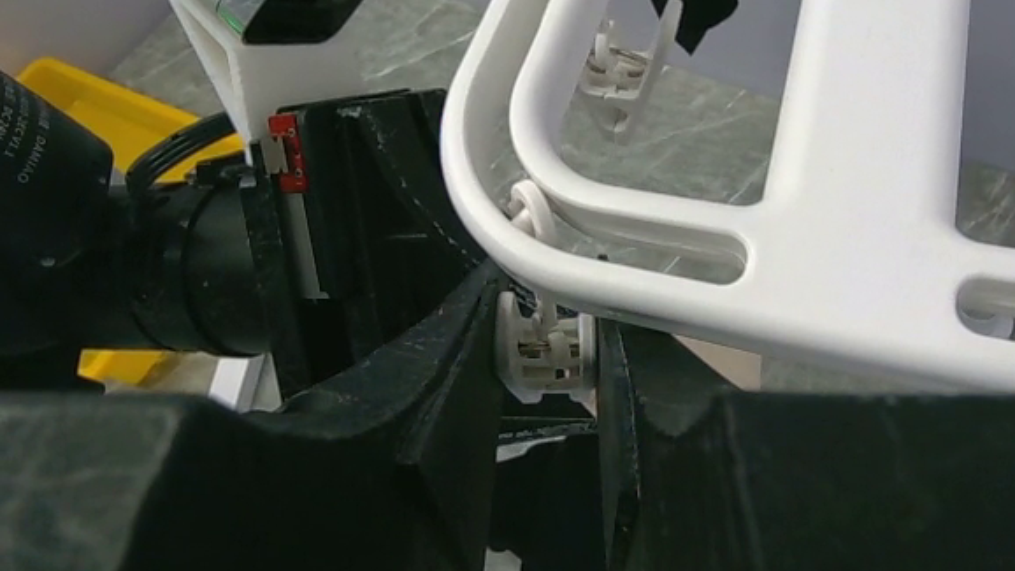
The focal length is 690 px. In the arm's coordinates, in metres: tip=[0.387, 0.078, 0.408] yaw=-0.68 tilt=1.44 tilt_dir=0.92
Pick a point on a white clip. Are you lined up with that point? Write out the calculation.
White clip: pixel (545, 352)
Where the gripper would land, going straight down: (550, 275)
Error right in the picture: about 0.002 m
Error up in the picture: about -0.022 m
Picture right, in the arm's axes = (cos(yaw), sin(yaw)) = (cos(-0.68), sin(-0.68)) = (0.778, -0.629)
Picture up, in the arm's axes = (-sin(yaw), cos(yaw)) = (0.629, 0.778)
Move = error right * picture right + error up * picture up = 0.002 * (0.778, -0.629) + (-0.022) * (0.629, 0.778) = (-0.012, -0.018) m
New position = tip + move = (0.387, 0.078) + (-0.012, -0.018) = (0.375, 0.060) m
Length of the move = sqrt((-0.012)^2 + (-0.018)^2) = 0.022 m
Lined up (within 0.02 m)? 0.022 >= 0.02, so no
